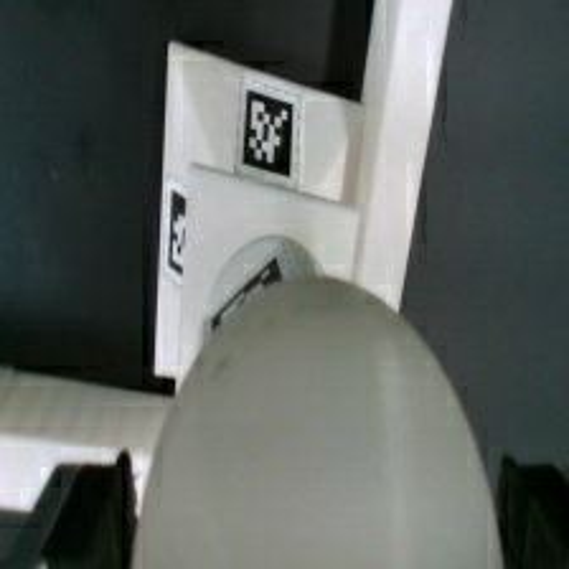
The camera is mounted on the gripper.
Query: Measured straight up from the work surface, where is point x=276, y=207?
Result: Roughly 2.5 in
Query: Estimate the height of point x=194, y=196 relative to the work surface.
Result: Roughly 2.5 in
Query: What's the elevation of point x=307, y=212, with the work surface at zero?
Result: Roughly 2.5 in
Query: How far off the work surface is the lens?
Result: Roughly 7.3 in
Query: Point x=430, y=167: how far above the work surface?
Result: Roughly 0.0 in
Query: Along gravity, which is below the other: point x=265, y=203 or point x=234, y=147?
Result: Point x=234, y=147
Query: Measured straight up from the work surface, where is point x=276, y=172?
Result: Roughly 0.9 in
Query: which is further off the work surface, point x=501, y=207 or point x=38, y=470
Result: Point x=38, y=470
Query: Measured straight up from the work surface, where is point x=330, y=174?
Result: Roughly 0.8 in
